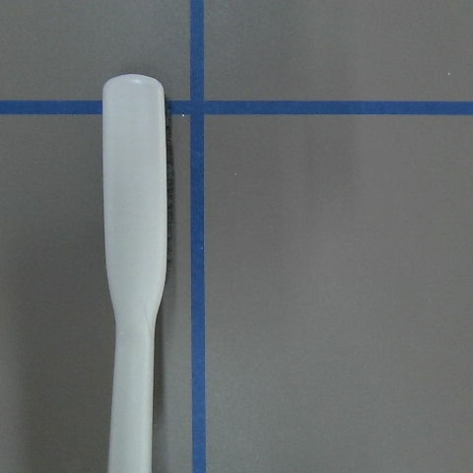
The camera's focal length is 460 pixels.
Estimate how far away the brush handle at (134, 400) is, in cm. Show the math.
Real size ≈ 2.5 cm
Edges: (113, 400), (152, 401)
Size in pixels = √((152 - 113)² + (401 - 400)²) = 39 px
Depth = focal length × real size / size in pixels = 460 × 2.5 / 39 = 29.5 cm
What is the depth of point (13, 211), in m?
0.331
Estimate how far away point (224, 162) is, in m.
0.335
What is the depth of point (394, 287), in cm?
33.9
